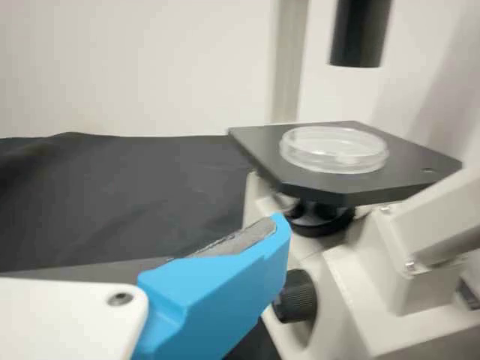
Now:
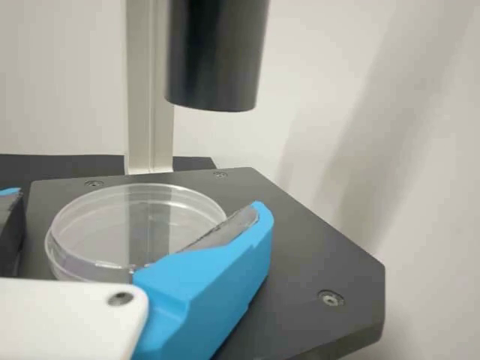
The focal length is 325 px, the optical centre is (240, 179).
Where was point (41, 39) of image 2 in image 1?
[182, 72]
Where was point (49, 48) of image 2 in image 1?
[186, 78]
